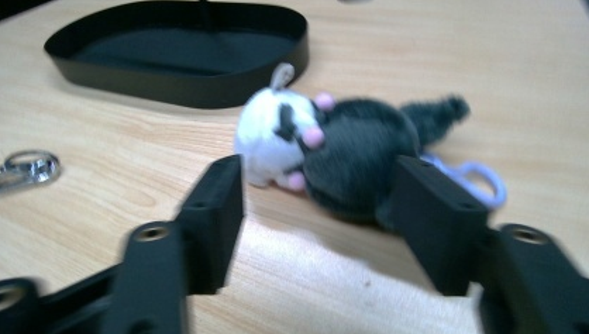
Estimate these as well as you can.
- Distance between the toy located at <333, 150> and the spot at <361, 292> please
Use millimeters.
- Just about 68mm.
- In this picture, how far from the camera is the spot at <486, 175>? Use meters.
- 0.180m, roughly.
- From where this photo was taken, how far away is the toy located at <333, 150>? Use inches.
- I'd say 5.9in.
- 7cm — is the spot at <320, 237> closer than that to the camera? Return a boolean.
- false
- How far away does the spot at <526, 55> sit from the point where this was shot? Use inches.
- About 10.7in.
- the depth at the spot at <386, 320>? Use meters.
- The camera is 0.131m from the spot at <386, 320>.
